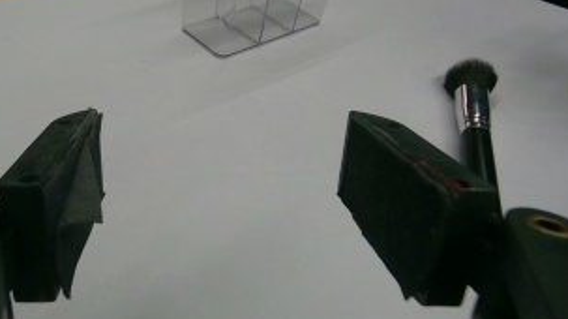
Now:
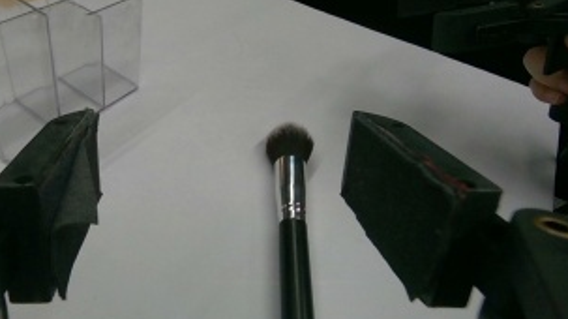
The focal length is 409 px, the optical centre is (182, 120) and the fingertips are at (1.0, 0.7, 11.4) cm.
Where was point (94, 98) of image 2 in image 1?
[284, 24]
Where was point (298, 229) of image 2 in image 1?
[485, 135]
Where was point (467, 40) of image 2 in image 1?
out of view
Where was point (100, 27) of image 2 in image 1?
out of view
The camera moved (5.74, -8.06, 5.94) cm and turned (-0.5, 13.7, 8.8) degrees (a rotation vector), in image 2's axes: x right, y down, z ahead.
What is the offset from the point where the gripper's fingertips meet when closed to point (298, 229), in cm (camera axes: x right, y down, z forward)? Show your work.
In image 1: (485, 135)
Lens distortion: small
Corrected for the turn = (485, 135) rotated by (0.5, -13.7, -8.8) degrees = (353, 96)
Disparity in y = 96 - 229 = -133 px
Pixels from centre = 96 - 120 = -24 px
Depth = (focal length × move down - pixels from centre × move ahead) / disparity = (409 × (-8.06) - (-24) × 5.94) / (-133) = (-3296.54 - (-142.56)) / (-133) = -3153.98 / (-133) = 23.7 cm
Right of the camera = (x - centre x) × depth / focal length = (298 - 182) × 23.7 / 409 = 6.7 cm
Down from the camera = (y - centre y) × depth / focal length = (229 - 120) × 23.7 / 409 = 6.3 cm
From the fingertips = (right, down, depth) - fingertips = (6.7, 6.3, 23.7) - (1.0, 0.7, 11.4) = (5.7, 5.6, 12.3) cm
Would closing now pinch that exact spot? no
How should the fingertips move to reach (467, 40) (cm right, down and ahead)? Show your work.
In image 1: out of view, so can't triangulate
Depth ≈ 23.0 cm
Right of the camera ≈ 16.2 cm
Down from the camera ≈ -4.6 cm
From the fingertips = (right, down, depth) - fingertips = (16.2, -4.6, 23.0) - (1.0, 0.7, 11.4) = (15.2, -5.3, 11.6) cm
Would closing now pinch that exact spot? no
